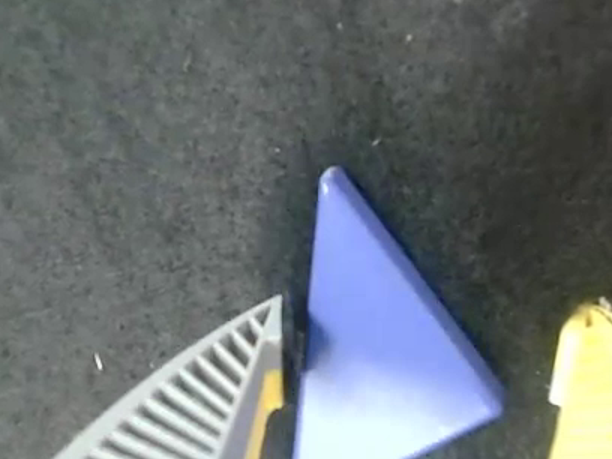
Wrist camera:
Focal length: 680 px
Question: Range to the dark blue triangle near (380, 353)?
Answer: 11.6 cm.

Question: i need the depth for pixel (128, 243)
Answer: 12.5 cm.

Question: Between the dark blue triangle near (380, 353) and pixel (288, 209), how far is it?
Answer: 2.9 cm.

